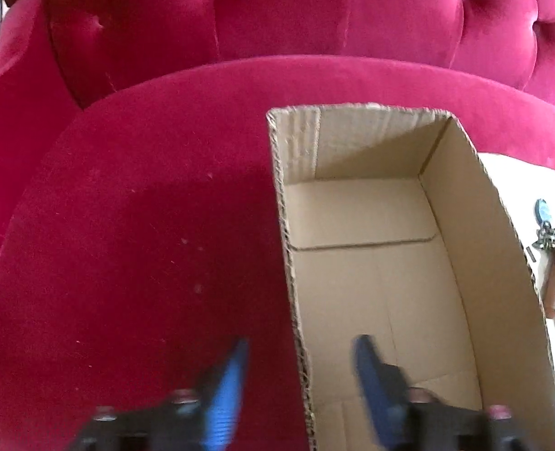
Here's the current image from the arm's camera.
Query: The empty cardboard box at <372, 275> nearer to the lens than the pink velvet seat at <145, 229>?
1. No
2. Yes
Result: 2
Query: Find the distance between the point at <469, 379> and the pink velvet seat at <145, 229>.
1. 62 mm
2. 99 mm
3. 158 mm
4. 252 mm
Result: 4
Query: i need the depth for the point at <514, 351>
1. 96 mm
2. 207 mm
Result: 1
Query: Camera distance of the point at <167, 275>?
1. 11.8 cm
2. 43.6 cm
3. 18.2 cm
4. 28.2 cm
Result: 3
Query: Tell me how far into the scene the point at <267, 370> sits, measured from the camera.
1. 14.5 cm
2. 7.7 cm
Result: 1
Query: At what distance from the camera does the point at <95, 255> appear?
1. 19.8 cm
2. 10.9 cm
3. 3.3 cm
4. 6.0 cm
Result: 1
